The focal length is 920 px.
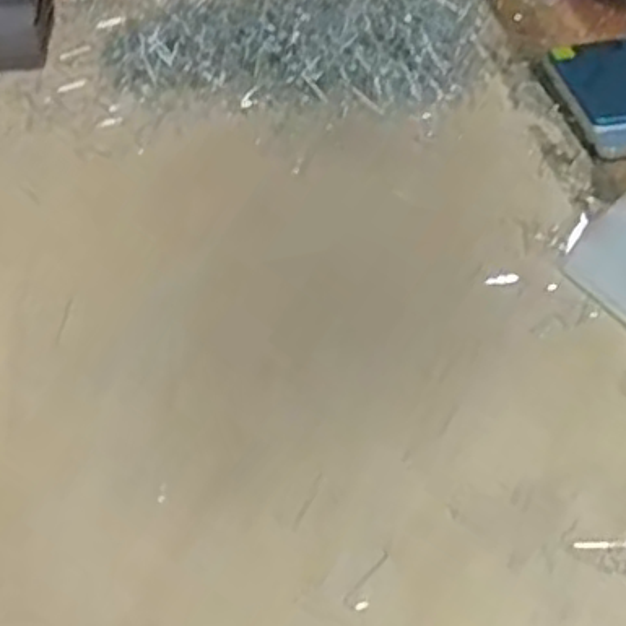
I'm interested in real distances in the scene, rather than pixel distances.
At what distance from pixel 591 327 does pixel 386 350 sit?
118 millimetres

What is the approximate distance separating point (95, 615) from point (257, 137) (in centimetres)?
36.3

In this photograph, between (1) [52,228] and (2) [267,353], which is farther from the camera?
(1) [52,228]

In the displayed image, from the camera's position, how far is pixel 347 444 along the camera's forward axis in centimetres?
48.3

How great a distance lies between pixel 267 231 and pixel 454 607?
0.902 feet

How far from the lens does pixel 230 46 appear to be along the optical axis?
69.9cm

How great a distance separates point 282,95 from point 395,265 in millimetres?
196

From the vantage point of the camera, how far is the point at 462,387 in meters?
0.500

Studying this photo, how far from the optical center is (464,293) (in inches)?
21.44

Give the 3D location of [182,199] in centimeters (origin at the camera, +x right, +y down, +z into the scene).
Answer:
(-8.7, -7.6, 62.2)

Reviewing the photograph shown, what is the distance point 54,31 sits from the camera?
2.538ft

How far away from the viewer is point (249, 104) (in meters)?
0.688

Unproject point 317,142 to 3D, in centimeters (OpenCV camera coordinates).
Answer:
(0.4, -12.1, 65.6)

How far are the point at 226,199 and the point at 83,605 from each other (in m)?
0.289

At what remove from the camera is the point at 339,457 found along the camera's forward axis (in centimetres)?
47.8

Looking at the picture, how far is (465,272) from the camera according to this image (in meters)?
0.558

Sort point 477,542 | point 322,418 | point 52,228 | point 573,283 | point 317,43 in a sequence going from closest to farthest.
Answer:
point 477,542 → point 322,418 → point 573,283 → point 52,228 → point 317,43

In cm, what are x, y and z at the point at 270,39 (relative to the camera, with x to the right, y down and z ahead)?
(-3.2, -20.5, 69.5)

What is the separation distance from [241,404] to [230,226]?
145mm

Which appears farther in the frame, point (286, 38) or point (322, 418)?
point (286, 38)

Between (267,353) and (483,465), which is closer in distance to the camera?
(483,465)

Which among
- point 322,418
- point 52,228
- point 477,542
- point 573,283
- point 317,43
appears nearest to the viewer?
point 477,542

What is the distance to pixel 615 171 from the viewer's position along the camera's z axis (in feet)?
2.016
